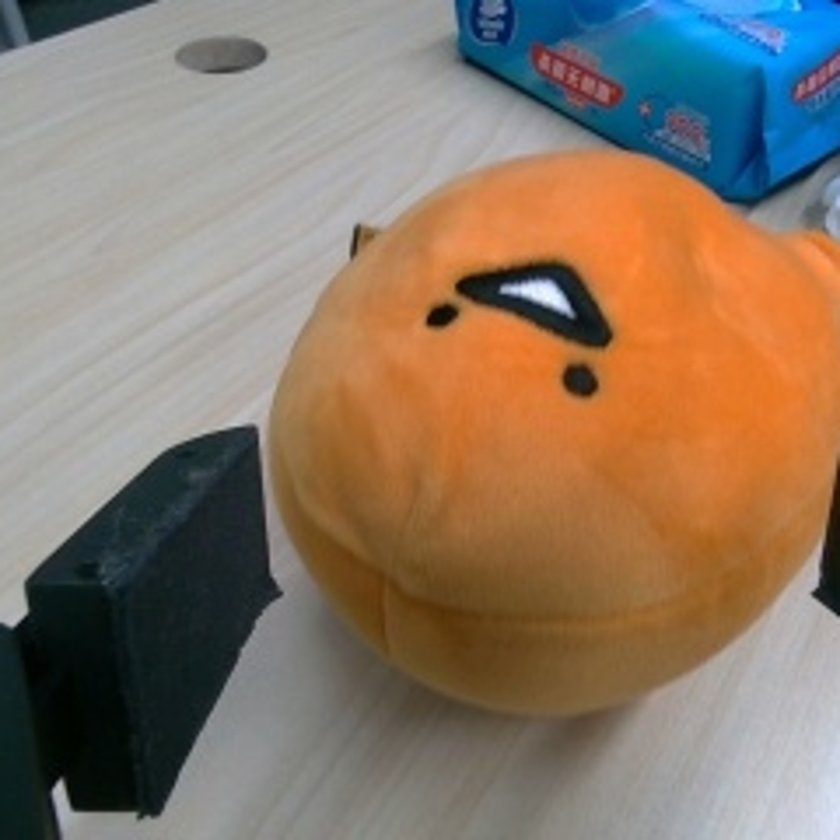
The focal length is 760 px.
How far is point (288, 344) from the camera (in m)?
0.269
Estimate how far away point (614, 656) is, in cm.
12.8
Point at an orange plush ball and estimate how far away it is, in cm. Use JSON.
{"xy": [561, 428], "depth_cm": 12.0}
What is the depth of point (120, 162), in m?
0.339
